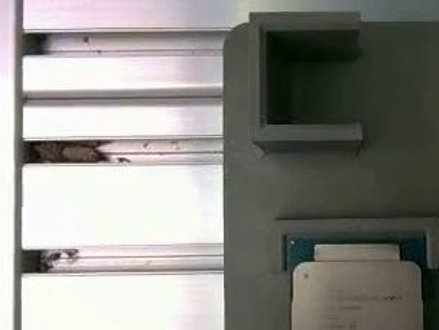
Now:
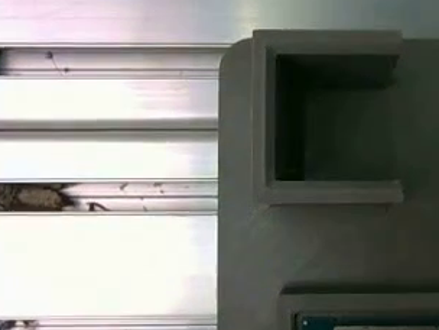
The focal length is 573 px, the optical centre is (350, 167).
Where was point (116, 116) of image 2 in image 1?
[140, 86]
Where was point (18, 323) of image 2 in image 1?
[62, 255]
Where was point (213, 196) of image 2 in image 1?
[218, 151]
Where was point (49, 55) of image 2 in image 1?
[86, 39]
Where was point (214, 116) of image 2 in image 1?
[219, 85]
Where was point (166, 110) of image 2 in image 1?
[181, 81]
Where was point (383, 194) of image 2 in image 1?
[347, 133]
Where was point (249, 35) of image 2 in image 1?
[246, 19]
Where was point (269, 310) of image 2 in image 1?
[264, 237]
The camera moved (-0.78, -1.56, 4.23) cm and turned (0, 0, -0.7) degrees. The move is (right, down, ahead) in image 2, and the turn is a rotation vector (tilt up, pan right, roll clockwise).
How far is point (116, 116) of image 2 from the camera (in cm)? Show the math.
Match in image 1: (140, 86)
Lens distortion: small
Corrected for the turn = (140, 86) rotated by (0, 0, 0.7) degrees = (141, 83)
Parallax in y = 83 - 116 = -33 px
Pixels from centre = 83 - 167 = -84 px
Depth = (focal length * move down - pixels from centre * move ahead) / parallax = (573 * (-1.56) - (-84) * 4.23) / (-33) = (-893.88 - (-355.32)) / (-33) = -538.56 / (-33) = 16.3 cm
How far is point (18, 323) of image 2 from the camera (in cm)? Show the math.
Match in image 1: (62, 255)
Lens distortion: too large to triangulate
Estimated depth ≈ 16.6 cm
